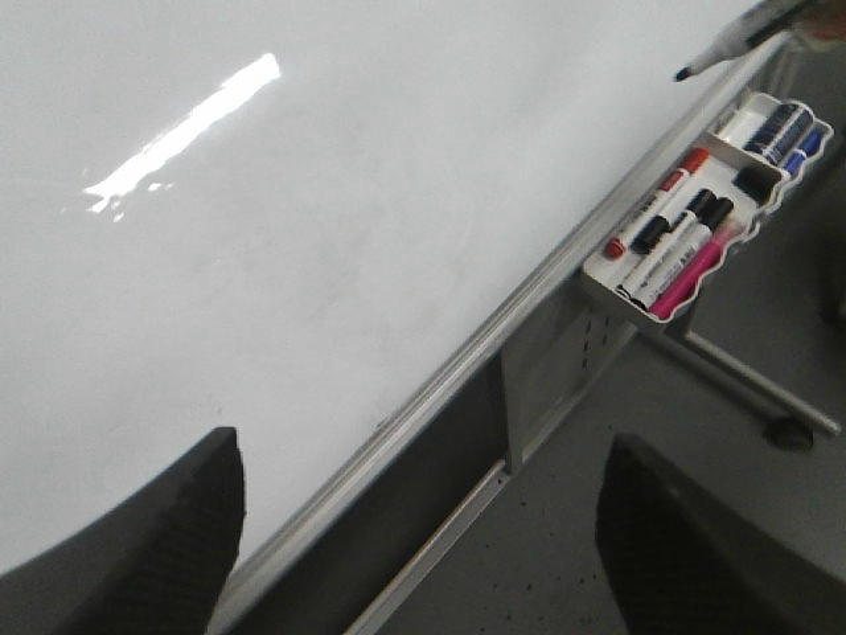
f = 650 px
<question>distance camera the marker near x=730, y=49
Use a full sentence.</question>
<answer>The z-distance from the camera to the marker near x=730, y=49 is 264 millimeters.</answer>
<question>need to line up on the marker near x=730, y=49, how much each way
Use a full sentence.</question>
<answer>The alignment correction needed for the marker near x=730, y=49 in the gripper's frame is 126 millimeters to the right and 70 millimeters up.</answer>
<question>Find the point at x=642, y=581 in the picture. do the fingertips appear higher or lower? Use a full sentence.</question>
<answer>The fingertips are higher in the picture.</answer>
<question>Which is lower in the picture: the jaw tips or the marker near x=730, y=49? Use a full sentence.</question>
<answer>In the picture, the jaw tips appear lower than the marker near x=730, y=49.</answer>
